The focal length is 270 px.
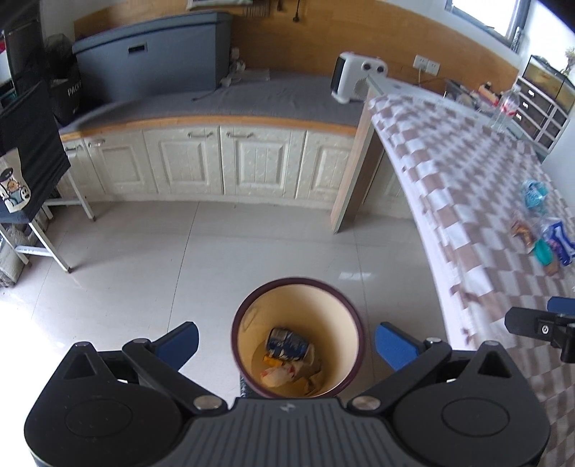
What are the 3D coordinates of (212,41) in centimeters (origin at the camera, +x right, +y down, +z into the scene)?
(-29.4, -88.1, 76.6)

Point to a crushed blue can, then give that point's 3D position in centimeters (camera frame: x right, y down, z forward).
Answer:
[288, 344], at (0.3, 19.9, 63.1)

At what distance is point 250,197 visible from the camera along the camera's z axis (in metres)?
1.275

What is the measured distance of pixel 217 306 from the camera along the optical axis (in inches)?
39.50

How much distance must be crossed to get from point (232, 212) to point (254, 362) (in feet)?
2.655

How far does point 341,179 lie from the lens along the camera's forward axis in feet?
3.820

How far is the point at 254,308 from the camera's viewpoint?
1.715ft

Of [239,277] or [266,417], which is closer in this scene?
[266,417]

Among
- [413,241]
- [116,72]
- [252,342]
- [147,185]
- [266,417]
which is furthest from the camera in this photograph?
[413,241]

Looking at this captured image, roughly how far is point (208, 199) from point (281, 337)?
0.893m

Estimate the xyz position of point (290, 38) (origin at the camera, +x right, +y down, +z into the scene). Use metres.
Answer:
(0.019, -1.149, 1.022)

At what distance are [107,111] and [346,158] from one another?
3.621 feet

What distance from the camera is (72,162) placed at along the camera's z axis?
3.159 ft

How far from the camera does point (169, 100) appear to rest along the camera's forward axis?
2.964ft

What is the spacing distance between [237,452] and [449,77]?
1833 mm

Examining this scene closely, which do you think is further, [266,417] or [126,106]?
[126,106]

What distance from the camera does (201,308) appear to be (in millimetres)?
989

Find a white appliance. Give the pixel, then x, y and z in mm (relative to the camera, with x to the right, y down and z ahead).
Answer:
(356,81), at (290, -755, 907)

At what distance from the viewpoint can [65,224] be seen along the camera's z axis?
1135 millimetres
